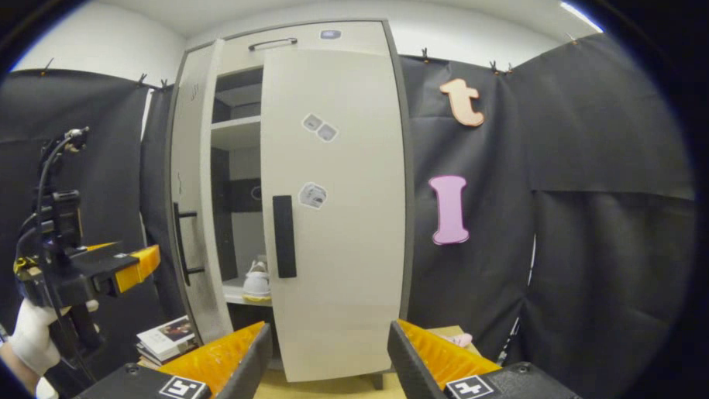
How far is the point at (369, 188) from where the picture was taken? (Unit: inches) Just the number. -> 17.4
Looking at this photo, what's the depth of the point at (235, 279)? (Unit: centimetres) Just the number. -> 71.0
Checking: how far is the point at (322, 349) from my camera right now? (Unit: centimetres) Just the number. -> 42.5
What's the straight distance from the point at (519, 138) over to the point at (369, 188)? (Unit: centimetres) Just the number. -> 104.4
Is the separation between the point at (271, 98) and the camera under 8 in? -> no
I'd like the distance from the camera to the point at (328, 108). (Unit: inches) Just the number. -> 16.6
